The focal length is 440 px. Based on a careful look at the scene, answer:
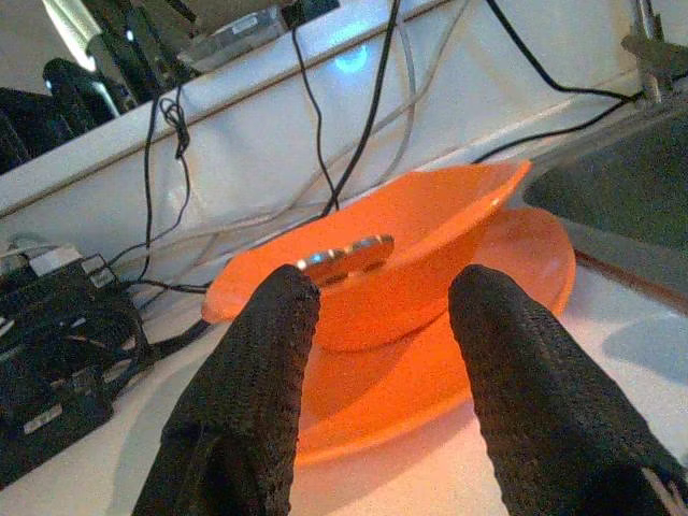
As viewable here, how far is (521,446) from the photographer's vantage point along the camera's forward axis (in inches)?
2.63

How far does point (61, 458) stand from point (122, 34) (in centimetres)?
50.1

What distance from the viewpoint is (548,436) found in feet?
0.197

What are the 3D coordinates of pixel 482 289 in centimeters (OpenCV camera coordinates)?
(2.6, 0.6, 8.6)

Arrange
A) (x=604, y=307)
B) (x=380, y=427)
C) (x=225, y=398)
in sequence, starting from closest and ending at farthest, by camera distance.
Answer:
1. (x=225, y=398)
2. (x=380, y=427)
3. (x=604, y=307)

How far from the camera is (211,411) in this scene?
0.202ft

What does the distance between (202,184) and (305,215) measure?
0.135 metres

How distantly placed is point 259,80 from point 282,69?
0.095ft

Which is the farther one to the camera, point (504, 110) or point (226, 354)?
point (504, 110)

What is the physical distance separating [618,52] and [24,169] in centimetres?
73.5

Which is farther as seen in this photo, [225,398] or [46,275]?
[46,275]

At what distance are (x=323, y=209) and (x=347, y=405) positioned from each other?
0.354 metres

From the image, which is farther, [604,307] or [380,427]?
[604,307]

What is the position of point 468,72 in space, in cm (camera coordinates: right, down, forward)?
(14.0, -22.1, 51.1)

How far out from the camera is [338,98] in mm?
511

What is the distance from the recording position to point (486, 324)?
8.1cm

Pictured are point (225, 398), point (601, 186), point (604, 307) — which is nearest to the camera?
point (225, 398)

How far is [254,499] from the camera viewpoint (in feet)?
0.200

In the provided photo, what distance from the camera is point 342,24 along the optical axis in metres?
0.481

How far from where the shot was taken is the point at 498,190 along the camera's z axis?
0.191m

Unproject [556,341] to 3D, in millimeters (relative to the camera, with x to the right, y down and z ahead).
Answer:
(33, 13, 68)

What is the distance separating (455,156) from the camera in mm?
530

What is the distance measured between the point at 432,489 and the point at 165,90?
52.3cm
